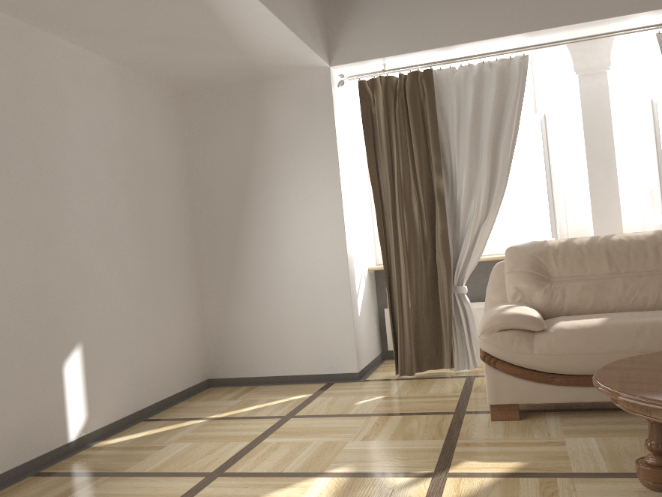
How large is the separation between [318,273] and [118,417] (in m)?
1.71

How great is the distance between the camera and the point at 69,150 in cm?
376

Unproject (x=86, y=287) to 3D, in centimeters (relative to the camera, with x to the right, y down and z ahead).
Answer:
(-140, 23, 380)

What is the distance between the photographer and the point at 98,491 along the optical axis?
2.88 meters

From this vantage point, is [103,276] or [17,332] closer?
[17,332]

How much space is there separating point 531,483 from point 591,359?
0.98 metres

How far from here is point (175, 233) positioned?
192 inches

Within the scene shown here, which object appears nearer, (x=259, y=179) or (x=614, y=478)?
(x=614, y=478)

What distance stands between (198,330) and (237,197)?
3.47 feet

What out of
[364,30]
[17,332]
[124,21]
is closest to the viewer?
[17,332]

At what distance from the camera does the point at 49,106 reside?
3.64m

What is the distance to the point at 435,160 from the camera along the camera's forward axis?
4780 mm

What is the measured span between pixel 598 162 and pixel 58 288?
12.4ft

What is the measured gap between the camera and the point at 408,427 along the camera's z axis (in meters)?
3.46

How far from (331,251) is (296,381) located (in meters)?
1.00

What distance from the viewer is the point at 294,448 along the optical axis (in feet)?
10.7

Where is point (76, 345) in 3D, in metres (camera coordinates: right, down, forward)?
(-1.41, 0.54, 3.67)

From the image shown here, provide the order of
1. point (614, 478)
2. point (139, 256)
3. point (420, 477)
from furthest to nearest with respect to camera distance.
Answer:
point (139, 256)
point (420, 477)
point (614, 478)

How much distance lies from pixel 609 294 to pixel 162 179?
304cm

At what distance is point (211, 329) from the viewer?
5.15 m

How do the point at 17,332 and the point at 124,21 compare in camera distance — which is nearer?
the point at 17,332

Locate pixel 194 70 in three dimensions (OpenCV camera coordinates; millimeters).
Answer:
(-954, -1244, 4629)

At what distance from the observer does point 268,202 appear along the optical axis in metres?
5.01
